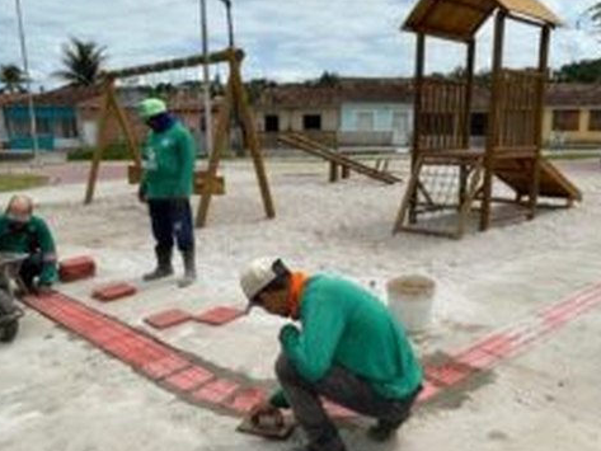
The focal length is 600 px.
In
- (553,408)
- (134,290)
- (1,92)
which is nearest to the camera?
(553,408)

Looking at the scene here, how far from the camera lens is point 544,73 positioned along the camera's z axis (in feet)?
25.8

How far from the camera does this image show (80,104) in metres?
34.8

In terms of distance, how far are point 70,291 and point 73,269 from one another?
13.4 inches

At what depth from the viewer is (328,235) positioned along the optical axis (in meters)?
7.44

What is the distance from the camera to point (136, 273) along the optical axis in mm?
5636

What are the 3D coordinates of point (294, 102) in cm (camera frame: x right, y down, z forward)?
(-35, -754, 3655)

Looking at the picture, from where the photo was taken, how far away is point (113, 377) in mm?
3467

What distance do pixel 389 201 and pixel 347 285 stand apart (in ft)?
26.8

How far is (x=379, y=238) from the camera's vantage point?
7.22 metres

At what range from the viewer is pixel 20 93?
4288 centimetres

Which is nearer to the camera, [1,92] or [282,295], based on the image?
[282,295]

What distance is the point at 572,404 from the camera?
2.98 metres

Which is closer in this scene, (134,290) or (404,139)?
(134,290)

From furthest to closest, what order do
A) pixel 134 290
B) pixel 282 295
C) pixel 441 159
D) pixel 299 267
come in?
pixel 441 159 → pixel 299 267 → pixel 134 290 → pixel 282 295

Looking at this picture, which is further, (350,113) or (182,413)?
(350,113)

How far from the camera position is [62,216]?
9351 millimetres

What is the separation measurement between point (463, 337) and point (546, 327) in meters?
0.63

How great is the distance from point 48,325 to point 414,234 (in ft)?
14.2

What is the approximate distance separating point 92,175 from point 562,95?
3375 centimetres

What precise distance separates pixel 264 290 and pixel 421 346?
1717 millimetres

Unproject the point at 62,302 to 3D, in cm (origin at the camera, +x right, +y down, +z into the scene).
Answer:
(-180, 58, 481)

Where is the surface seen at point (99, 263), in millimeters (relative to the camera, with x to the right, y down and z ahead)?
(-1937, 359, 6064)
